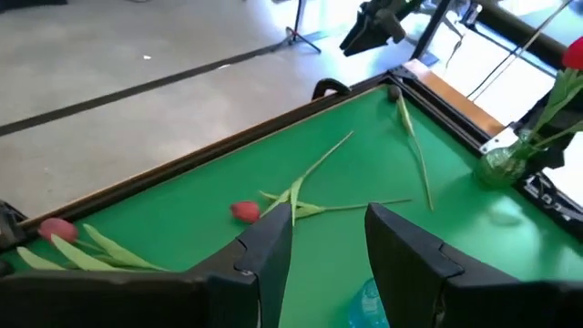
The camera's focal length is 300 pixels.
If the robot was trying to centre the leaf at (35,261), did its aim overshoot to the left?
=> no
If this photo were printed as a transparency, would the leaf appear on the right or left when viewed face-up?
=> left
